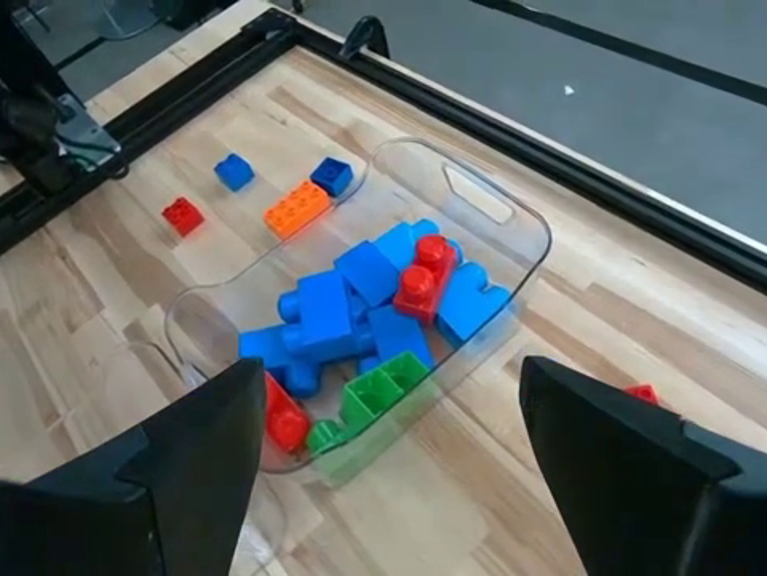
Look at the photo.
With the camera looking straight north, which compass direction, east or west, leads from the red block seen at [427, 274] toward the orange block seen at [302, 205]?
west
If the picture were reflected across its vertical centre line, is the red block seen at [427, 274] then to the right or left of the orange block seen at [302, 205]?
left
